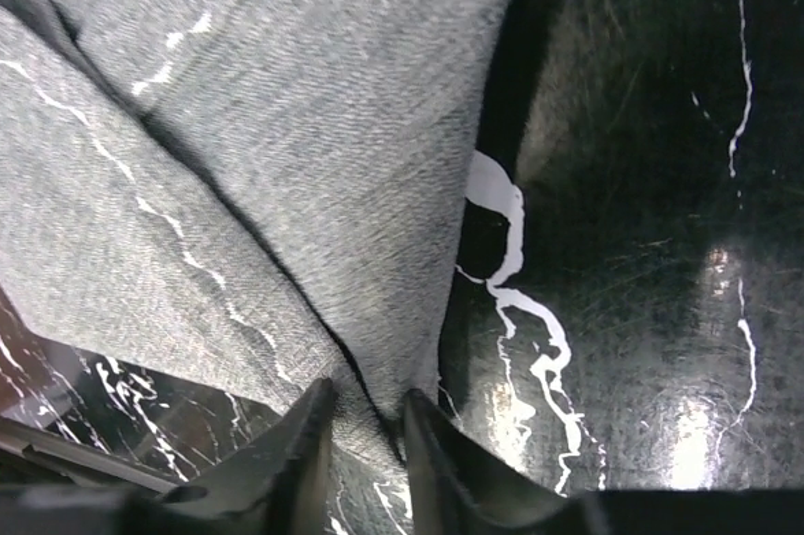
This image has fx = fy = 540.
<question>What's the approach distance from the fingertips to the cloth at (x=206, y=186) (meters)? Roughly is fine.</question>
<answer>0.05 meters.</answer>
<question>Gripper aimed at the cloth at (x=206, y=186), within 0.04 meters? (yes/no)</question>
<answer>No.</answer>
